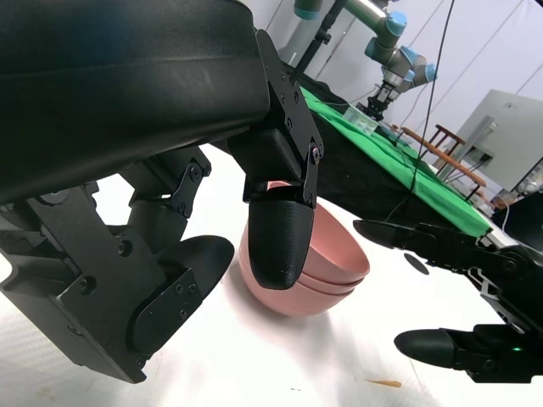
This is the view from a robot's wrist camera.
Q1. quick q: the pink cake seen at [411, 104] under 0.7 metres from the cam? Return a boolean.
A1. I don't see the pink cake anywhere in the frame.

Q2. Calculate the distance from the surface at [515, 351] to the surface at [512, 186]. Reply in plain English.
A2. Straight line: 1.36 metres.

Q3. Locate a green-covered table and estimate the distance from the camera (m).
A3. [382, 153], 0.98 metres

